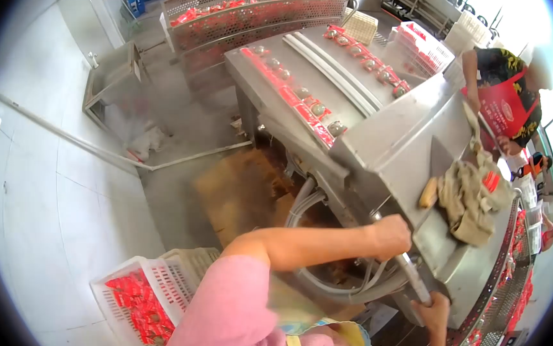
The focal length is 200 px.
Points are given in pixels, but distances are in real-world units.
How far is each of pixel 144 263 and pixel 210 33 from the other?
98.5cm

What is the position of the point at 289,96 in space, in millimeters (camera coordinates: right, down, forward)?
(43, -254, 629)

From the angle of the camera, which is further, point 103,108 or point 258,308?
point 103,108

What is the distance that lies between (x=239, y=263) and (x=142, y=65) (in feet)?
5.544

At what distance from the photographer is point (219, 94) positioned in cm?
138.2

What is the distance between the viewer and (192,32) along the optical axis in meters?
0.694

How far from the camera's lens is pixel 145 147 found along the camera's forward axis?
4.286 ft

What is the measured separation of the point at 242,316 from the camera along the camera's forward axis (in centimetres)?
15.8

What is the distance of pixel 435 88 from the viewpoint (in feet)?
1.681

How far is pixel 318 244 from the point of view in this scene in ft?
0.898

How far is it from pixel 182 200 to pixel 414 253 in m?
1.172

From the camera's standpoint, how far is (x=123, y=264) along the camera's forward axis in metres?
0.455

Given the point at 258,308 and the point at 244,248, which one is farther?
the point at 244,248

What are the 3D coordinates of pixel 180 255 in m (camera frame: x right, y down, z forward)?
(-0.394, 0.341, 0.698)

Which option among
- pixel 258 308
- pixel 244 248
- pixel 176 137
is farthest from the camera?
pixel 176 137

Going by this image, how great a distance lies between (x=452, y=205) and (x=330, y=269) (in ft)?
3.403

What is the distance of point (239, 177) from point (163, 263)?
831 mm

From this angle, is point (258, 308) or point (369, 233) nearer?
point (258, 308)

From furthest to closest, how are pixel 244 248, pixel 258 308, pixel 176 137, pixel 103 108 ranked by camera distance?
pixel 176 137, pixel 103 108, pixel 244 248, pixel 258 308

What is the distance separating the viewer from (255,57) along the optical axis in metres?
0.704

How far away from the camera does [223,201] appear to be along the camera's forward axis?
49.22 inches

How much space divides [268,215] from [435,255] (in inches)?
42.95

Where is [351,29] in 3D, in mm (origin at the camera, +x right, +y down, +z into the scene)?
(975, -1881, 1968)
